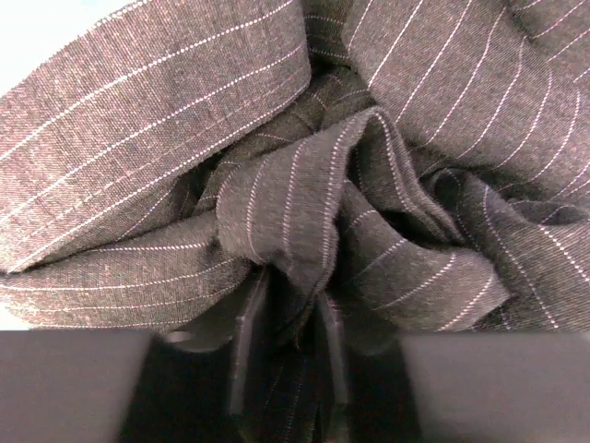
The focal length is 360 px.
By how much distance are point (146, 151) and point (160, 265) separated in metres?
0.03

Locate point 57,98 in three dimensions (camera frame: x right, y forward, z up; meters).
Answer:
(-0.059, 0.088, 0.031)

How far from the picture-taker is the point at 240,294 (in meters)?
0.10

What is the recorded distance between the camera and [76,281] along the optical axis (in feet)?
0.34

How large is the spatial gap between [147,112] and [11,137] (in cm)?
3.4

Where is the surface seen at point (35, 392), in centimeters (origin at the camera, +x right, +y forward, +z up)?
(-2.3, 3.1, -1.5)

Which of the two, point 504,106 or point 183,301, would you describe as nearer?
point 183,301

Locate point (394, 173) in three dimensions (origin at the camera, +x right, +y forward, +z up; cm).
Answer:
(3.1, 11.4, 1.6)

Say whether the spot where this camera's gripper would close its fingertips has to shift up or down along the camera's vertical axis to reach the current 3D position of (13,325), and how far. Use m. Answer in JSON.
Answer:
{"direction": "down", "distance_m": 0.035}

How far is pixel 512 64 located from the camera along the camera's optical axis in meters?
0.13

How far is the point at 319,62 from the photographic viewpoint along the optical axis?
140 mm

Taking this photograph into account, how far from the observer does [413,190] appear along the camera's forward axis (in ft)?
0.38

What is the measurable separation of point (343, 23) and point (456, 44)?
0.132ft

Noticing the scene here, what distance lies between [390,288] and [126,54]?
0.301 feet

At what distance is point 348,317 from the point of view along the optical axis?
0.285ft

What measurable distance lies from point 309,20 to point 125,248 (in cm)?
10.2

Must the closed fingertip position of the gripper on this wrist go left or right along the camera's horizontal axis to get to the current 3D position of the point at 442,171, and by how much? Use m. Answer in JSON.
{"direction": "right", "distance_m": 0.060}

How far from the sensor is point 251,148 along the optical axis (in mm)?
127

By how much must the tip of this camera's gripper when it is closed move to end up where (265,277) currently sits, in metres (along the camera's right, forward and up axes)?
(-0.008, -0.033, 0.002)

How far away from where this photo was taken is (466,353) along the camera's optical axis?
0.109 feet

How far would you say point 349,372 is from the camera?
0.213 feet

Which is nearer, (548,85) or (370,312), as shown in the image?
(370,312)

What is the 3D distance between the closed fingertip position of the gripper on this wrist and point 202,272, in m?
0.05

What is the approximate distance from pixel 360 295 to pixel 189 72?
7.9 cm

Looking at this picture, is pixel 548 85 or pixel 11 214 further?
pixel 548 85
